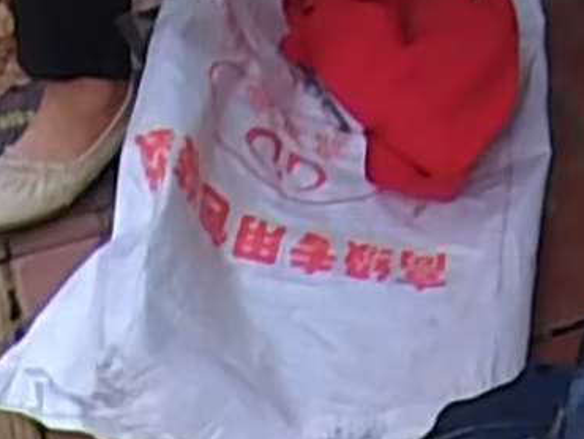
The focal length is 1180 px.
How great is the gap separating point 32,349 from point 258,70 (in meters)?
0.454

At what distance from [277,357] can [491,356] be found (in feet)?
0.626

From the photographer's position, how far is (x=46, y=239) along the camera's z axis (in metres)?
1.223

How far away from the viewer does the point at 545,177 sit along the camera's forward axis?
1.223 m

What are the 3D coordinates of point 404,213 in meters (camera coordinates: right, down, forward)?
(0.116, -0.006, 1.210)

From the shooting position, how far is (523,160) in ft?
4.104

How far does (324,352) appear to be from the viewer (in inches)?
41.49

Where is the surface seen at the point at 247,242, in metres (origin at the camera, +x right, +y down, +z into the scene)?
(-0.043, 0.022, 1.145)

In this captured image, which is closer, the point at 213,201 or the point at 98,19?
the point at 213,201

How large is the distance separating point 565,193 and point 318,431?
15.38 inches

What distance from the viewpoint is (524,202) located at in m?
1.184

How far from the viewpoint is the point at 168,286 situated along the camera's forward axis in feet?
3.262

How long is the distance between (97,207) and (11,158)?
0.099m

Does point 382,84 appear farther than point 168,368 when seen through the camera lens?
Yes

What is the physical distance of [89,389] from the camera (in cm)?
97.2

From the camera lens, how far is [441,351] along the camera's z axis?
103.0 cm

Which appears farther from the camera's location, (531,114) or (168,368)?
(531,114)

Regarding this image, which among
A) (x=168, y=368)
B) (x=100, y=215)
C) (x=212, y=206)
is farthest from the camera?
(x=100, y=215)

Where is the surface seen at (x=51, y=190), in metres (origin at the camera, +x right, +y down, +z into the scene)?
(-0.251, -0.030, 1.262)

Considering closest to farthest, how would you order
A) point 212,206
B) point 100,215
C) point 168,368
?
point 168,368 < point 212,206 < point 100,215

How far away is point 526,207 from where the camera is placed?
3.858 feet

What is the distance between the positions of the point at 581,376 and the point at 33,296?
0.891 metres

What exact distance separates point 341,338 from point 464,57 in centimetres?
38.6
